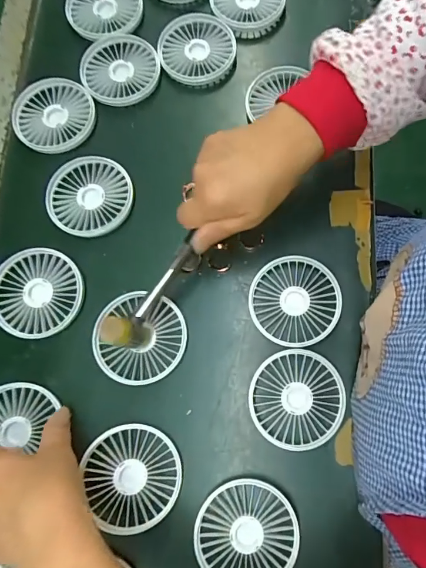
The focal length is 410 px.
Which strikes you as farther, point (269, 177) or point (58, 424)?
point (58, 424)

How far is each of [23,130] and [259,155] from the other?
0.937 feet

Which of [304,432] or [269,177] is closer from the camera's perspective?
[269,177]

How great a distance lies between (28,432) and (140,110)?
347 mm

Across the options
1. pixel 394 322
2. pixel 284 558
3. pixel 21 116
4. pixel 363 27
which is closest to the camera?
pixel 394 322

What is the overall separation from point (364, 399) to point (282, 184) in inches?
7.15

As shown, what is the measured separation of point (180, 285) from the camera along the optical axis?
0.420 metres

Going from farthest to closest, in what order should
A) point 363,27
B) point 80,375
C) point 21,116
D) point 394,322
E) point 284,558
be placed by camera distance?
point 21,116, point 80,375, point 284,558, point 363,27, point 394,322

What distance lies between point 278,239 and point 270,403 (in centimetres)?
16.4

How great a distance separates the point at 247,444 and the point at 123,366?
0.140m

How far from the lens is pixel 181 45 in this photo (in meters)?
0.473

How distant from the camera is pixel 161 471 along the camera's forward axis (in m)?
0.379

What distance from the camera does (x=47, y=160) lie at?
46.4 centimetres

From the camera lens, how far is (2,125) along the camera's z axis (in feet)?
1.568

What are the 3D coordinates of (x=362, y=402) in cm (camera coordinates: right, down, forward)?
(11.4, 9.0, 29.9)

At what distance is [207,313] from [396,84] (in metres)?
0.258

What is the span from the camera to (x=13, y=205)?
0.458 m

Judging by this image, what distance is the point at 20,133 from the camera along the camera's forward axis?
47.0 centimetres

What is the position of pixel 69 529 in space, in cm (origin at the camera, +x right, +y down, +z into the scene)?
(-9.3, 16.3, 28.5)

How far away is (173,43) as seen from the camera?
0.474 meters

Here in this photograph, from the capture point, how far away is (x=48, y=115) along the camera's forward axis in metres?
0.472

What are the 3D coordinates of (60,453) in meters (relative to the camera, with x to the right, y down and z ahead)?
(-0.119, 0.136, 0.345)
